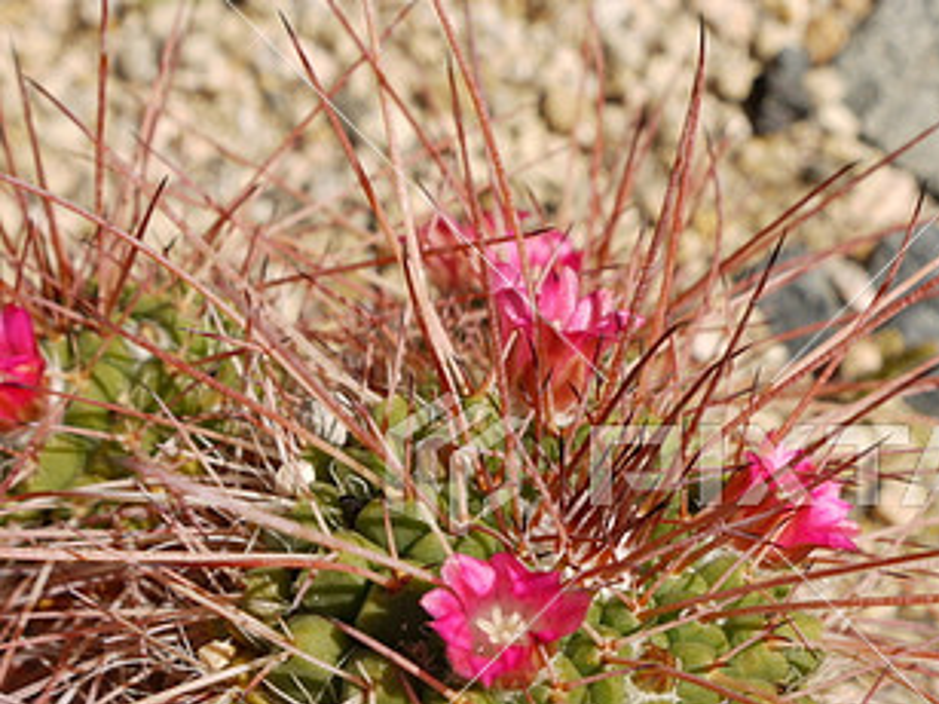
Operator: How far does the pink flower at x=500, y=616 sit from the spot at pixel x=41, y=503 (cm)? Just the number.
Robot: 7.1
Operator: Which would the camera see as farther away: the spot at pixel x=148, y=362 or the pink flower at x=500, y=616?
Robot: spot at pixel x=148, y=362
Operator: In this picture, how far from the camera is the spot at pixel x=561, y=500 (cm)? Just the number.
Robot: 26.3
